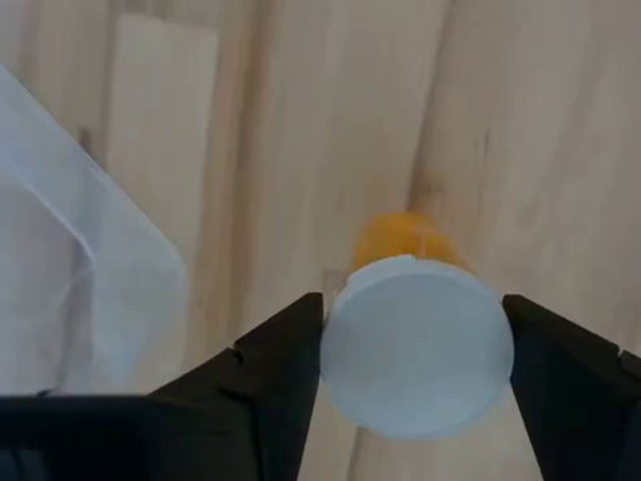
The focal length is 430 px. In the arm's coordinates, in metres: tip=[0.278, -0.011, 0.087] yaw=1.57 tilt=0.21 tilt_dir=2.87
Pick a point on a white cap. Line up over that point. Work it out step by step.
White cap: at (417, 345)
Spot straight below the gripper: (417, 320)
Gap right in the picture ~ -0.003 m
Gap up in the picture ~ 0.000 m
Picture right, in the arm's axes = (cos(yaw), sin(yaw)) = (cos(1.57), sin(1.57)) = (0.001, 1.000)
Picture up, in the arm's axes = (-sin(yaw), cos(yaw)) = (-1.000, 0.001)
Move = gap right * picture right + gap up * picture up = -0.003 * (0.001, 1.000) + 0.000 * (-1.000, 0.001) = (0.000, -0.003) m
New position = tip + move = (0.278, -0.011) + (0.000, -0.003) = (0.278, -0.014) m
Length of the move = sqrt(0.000**2 + (-0.003)**2) = 0.003 m
Lined up before the move (within 0.02 m)? 0.003 < 0.02, so yes
